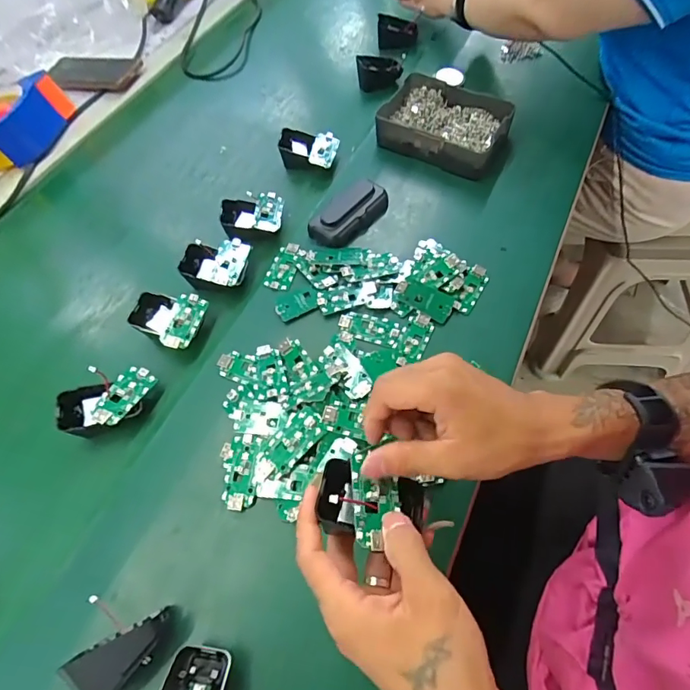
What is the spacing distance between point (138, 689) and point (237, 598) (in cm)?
8.7

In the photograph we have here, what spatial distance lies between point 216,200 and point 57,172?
0.290 meters

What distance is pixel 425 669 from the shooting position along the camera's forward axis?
0.227 meters

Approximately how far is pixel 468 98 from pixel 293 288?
0.376 meters

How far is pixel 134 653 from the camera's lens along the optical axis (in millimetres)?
348

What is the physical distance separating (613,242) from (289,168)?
0.610m

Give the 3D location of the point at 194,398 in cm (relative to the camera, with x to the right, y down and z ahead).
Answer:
(-14.9, 5.3, 47.7)

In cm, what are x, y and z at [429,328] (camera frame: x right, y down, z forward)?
(9.3, -1.8, 48.5)

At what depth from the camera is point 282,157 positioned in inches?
24.63

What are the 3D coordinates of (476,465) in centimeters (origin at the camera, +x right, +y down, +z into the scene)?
(8.3, 7.5, 28.2)

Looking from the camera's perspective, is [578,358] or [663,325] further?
[663,325]

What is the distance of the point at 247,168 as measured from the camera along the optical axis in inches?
25.51

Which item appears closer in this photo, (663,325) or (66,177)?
(66,177)

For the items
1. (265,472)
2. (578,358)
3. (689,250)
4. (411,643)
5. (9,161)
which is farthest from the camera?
(578,358)

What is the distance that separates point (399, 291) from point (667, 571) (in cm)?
33.2

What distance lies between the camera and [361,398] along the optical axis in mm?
442

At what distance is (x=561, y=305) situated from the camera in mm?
1078

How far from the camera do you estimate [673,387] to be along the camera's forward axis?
343mm

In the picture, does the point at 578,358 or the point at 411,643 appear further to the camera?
the point at 578,358

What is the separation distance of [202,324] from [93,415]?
0.131m

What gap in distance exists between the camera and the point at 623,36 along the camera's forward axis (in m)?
0.558

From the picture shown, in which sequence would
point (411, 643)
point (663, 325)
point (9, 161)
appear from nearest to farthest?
1. point (411, 643)
2. point (9, 161)
3. point (663, 325)

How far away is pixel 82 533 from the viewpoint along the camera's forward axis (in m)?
0.430
